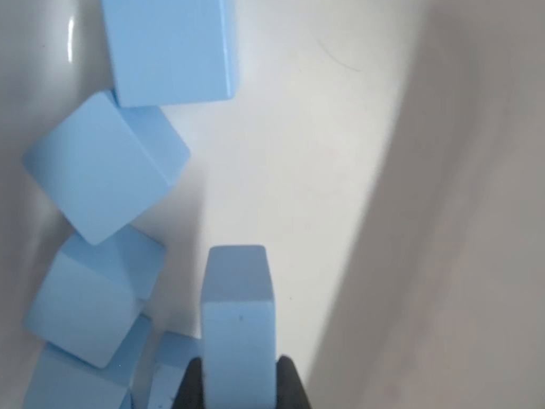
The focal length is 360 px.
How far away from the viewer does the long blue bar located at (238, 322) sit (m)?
0.068
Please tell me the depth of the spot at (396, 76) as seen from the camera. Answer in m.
0.111
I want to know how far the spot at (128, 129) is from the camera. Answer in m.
0.086
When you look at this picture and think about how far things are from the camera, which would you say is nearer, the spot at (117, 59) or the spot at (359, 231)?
spot at (117, 59)
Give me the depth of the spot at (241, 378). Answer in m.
0.071
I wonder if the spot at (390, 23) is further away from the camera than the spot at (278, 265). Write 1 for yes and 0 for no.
0
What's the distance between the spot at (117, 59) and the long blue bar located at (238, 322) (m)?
0.062
